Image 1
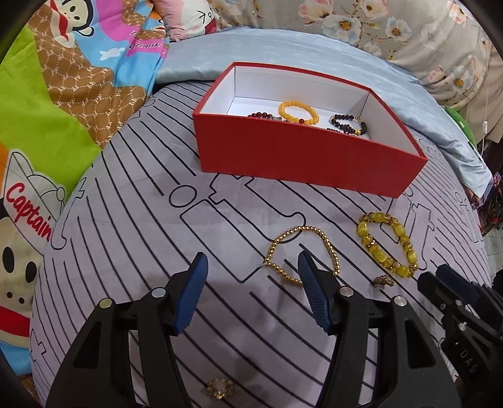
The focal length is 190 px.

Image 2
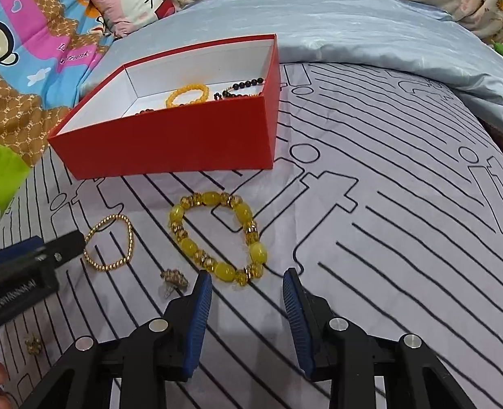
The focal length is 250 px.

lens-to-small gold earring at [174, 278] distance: 0.14 m.
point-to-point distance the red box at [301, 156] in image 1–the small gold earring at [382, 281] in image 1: 0.13 m.
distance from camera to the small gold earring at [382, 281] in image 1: 0.12 m.
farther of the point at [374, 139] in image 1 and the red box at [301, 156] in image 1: The point at [374, 139] in image 1.
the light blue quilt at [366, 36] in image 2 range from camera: 0.34 m.
